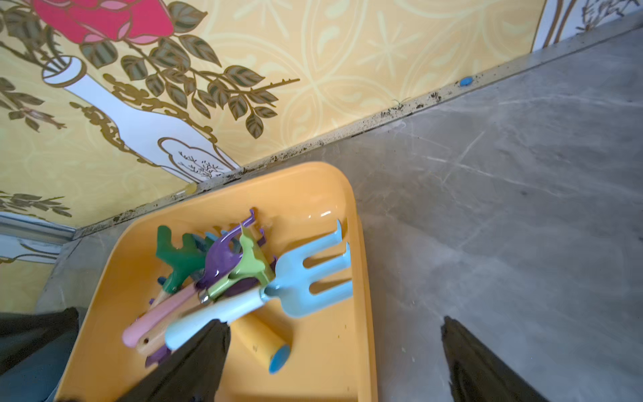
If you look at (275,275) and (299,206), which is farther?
(299,206)

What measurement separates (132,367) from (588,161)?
0.486 metres

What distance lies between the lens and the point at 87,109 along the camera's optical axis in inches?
11.53

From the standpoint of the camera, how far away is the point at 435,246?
20.6 centimetres

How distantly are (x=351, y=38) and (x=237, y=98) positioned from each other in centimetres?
15.5

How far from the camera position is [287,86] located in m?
0.284

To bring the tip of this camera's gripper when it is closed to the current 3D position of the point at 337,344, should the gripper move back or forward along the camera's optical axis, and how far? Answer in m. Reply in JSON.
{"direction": "forward", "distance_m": 0.113}

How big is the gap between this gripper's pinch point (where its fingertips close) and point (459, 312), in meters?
0.141

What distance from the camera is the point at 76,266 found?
0.476 meters

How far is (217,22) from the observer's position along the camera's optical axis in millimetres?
222

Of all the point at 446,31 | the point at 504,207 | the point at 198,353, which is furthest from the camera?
the point at 446,31

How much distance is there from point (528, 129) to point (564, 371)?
0.181 meters

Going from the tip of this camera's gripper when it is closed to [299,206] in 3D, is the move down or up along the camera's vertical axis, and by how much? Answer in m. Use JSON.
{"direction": "up", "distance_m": 0.046}

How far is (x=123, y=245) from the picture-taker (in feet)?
0.955

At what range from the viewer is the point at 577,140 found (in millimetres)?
191

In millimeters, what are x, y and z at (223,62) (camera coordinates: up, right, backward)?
(147, -115, -253)

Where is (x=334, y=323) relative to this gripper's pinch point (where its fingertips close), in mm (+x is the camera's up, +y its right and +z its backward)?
(-58, 7, -121)

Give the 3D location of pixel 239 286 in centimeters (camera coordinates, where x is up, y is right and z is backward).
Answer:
(-8.8, -9.7, -25.3)

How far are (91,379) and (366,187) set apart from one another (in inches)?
13.70

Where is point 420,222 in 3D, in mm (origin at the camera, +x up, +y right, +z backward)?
(-18, 92, -220)

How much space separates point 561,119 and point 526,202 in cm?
8.3

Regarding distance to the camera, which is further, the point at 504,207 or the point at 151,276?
the point at 151,276

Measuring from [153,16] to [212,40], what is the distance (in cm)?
5.0

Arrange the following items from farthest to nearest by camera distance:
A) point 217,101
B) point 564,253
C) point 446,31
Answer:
point 217,101 > point 446,31 > point 564,253

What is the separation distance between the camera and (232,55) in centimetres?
24.9

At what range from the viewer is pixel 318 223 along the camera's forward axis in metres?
0.263

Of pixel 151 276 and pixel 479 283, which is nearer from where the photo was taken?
pixel 479 283
